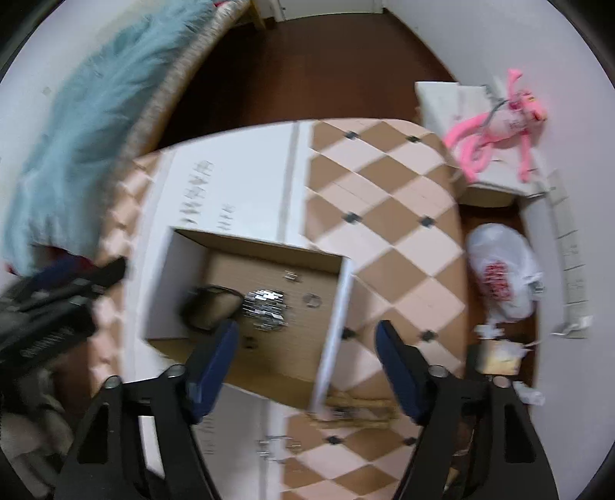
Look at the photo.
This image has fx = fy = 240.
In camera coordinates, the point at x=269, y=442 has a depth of 207 mm.
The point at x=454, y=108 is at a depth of 525 mm.
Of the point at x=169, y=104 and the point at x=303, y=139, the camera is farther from the point at x=169, y=104.
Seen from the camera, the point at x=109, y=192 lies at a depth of 381 mm.
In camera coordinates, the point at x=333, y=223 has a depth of 251 mm.
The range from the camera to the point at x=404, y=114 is 790 mm.
